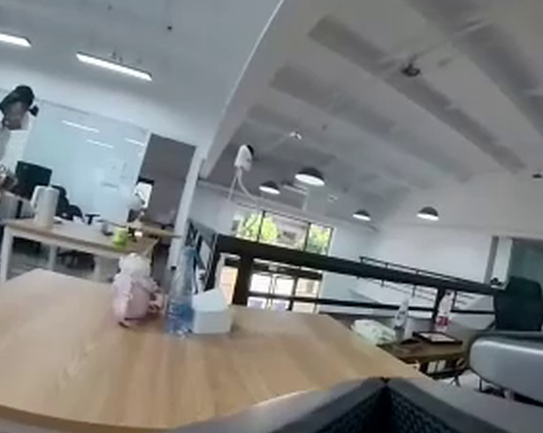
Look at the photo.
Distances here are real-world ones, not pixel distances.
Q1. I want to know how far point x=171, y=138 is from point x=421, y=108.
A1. about 15.0 feet

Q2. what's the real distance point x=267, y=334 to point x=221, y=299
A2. about 0.6 feet

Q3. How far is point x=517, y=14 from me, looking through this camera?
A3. about 5.8 feet

